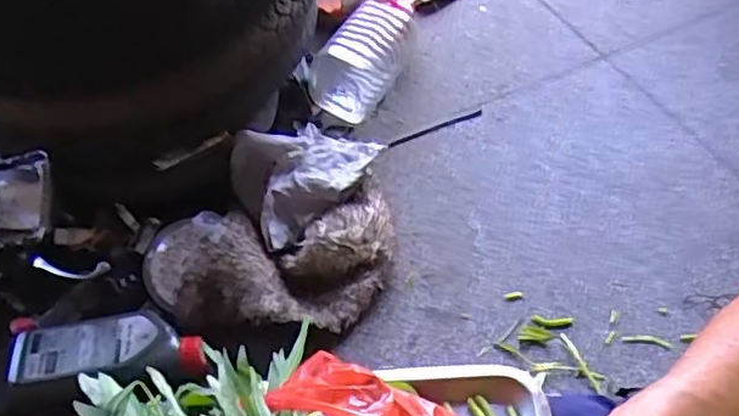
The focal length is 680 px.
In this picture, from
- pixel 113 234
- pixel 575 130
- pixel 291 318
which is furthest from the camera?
pixel 575 130

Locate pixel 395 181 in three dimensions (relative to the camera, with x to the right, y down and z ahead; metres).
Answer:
(0.040, -0.040, 1.049)

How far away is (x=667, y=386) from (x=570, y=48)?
101.8 cm

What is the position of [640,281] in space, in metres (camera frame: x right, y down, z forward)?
(0.368, 0.100, 0.905)

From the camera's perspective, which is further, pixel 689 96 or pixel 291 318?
pixel 689 96

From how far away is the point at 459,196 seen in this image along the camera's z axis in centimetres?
103.7

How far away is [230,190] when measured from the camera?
1.00m

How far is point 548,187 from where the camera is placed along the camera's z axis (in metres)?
1.03

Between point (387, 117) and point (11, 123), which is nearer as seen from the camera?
point (11, 123)

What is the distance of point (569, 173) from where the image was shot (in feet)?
3.44

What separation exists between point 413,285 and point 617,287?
277 mm

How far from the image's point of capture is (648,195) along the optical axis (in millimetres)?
1002

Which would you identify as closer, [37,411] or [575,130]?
[37,411]

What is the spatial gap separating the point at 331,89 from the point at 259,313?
427mm

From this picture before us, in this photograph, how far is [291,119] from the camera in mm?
1127

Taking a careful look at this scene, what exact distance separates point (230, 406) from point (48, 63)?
523mm

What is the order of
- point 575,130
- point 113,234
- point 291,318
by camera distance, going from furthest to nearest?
1. point 575,130
2. point 113,234
3. point 291,318

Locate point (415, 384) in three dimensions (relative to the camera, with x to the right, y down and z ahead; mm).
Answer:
(34, 132, 501)

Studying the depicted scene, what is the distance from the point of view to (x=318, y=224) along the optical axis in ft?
2.98

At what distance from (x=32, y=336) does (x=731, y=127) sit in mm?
1058

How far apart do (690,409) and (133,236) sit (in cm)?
80.7

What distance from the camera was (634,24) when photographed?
1239 millimetres

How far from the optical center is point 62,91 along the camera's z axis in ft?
2.67
